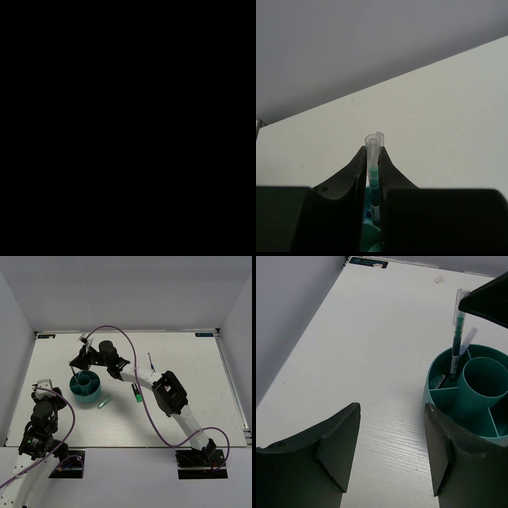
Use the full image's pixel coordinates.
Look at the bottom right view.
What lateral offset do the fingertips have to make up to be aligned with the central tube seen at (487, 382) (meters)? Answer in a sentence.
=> For the fingers to line up with the central tube seen at (487, 382), the hand should shift 0.136 meters right.
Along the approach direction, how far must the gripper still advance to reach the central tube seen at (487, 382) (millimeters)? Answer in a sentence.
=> The approach-axis offset between the TCP and the central tube seen at (487, 382) is 114 millimeters.
